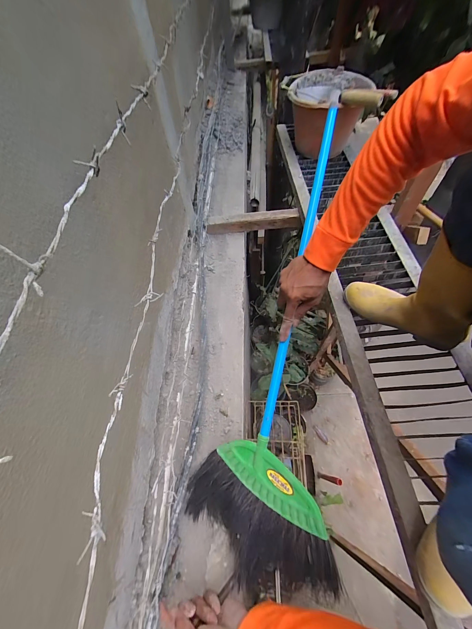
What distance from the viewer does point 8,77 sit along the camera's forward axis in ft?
0.715

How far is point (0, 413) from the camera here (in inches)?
8.14

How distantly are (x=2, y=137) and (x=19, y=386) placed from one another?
0.692ft

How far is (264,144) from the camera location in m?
1.681

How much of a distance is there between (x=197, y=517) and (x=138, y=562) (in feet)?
0.414

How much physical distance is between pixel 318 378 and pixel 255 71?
2.486 metres

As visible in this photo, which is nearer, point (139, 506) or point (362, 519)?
point (139, 506)

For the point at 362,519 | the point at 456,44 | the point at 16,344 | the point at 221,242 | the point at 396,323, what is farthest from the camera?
the point at 362,519

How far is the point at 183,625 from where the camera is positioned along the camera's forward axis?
38.3 centimetres

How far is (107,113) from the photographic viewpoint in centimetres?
36.7

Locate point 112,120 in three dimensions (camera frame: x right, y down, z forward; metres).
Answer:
(-0.182, -0.287, 0.375)

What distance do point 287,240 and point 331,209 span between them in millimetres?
1796

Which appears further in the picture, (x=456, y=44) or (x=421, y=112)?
(x=456, y=44)

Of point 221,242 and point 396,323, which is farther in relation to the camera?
point 221,242

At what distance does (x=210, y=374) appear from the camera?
697 millimetres

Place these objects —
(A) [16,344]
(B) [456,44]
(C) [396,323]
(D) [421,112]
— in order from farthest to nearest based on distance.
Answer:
1. (B) [456,44]
2. (C) [396,323]
3. (D) [421,112]
4. (A) [16,344]

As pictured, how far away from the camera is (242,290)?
0.830 m

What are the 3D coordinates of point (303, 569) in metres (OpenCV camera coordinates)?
(0.120, 0.454, 0.452)

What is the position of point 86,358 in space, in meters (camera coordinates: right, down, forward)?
(-0.185, 0.055, 0.314)

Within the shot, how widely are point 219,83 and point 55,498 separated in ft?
6.861

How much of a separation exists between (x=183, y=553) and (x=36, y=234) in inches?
24.62

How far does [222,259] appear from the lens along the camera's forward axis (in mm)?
909

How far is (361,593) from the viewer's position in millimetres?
1664
